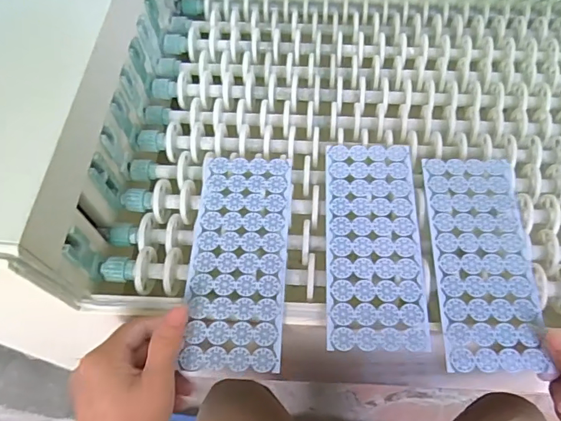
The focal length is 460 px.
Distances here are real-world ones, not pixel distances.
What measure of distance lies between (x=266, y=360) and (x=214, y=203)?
14.4 centimetres

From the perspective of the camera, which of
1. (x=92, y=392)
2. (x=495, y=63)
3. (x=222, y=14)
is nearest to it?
(x=92, y=392)

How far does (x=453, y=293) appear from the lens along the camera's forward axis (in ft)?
1.186

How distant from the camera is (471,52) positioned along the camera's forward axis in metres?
0.509

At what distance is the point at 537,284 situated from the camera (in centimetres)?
36.5

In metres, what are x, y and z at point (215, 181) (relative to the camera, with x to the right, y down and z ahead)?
(-0.059, -0.026, 0.425)

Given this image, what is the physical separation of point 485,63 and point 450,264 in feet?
0.872

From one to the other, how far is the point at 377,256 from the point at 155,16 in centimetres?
36.1

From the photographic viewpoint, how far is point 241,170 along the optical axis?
0.429 metres

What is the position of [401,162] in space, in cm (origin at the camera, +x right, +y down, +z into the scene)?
(11.3, -4.5, 42.5)

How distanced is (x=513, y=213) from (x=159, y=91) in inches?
14.81

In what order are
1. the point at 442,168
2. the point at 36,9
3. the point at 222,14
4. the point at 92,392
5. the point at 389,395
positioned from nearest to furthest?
the point at 92,392 < the point at 442,168 < the point at 36,9 < the point at 222,14 < the point at 389,395

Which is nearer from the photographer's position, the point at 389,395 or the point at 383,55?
the point at 383,55

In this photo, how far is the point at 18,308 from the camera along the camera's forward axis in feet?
1.542

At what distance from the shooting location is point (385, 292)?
0.365 meters

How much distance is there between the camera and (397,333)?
350mm

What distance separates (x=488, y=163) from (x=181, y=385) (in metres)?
0.331

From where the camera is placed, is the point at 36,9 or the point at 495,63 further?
the point at 495,63

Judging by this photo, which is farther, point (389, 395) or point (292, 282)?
point (389, 395)

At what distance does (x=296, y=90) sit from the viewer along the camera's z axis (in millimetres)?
488

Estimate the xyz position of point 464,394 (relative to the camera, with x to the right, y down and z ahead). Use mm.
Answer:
(471, 469, 1151)

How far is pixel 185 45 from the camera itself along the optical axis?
0.543m

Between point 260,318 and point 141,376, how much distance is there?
0.093 meters
